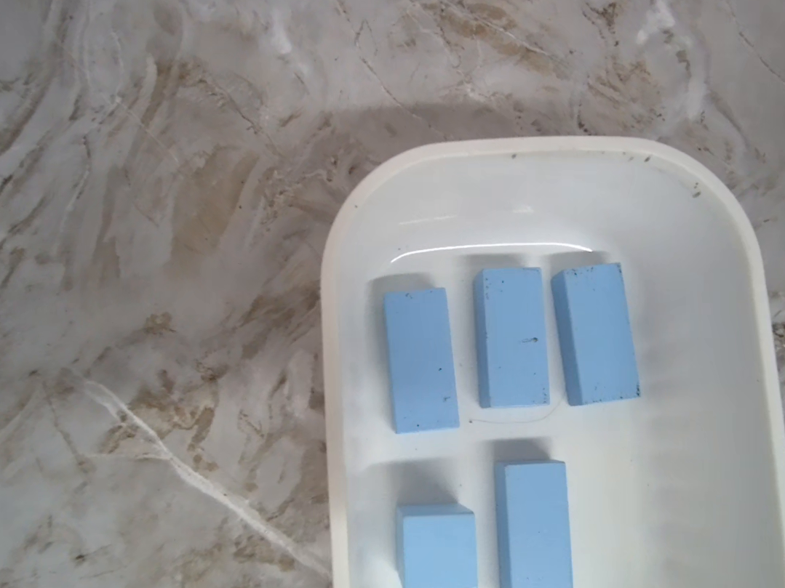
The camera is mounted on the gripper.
### How wide should I open the fingers to get around the blue block located at (588, 290)?
A) 5 centimeters
B) 3 centimeters
B)

### Give the true size of the blue block located at (588, 290) along its longest axis.
A) 2 centimeters
B) 11 centimeters
C) 6 centimeters
D) 3 centimeters
C)

### Let me know the depth of the white tray.
A) 22 centimeters
B) 42 centimeters
A)

